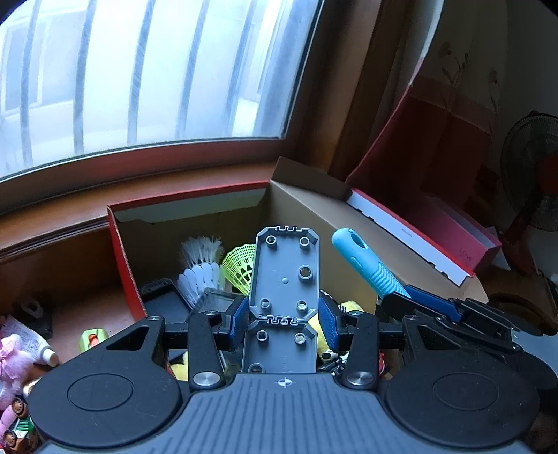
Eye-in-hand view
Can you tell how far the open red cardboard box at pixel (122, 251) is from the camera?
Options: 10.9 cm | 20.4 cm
20.4 cm
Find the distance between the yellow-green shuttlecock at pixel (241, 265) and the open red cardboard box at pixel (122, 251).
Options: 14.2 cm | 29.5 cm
14.2 cm
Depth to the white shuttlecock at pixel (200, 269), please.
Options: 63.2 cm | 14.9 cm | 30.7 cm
30.7 cm
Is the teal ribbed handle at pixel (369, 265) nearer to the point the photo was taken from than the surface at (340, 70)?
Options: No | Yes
Yes
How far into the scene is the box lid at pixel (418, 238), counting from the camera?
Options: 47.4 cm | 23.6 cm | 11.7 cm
47.4 cm
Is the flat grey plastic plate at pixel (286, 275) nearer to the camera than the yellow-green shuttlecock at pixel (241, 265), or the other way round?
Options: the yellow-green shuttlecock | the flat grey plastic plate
the flat grey plastic plate
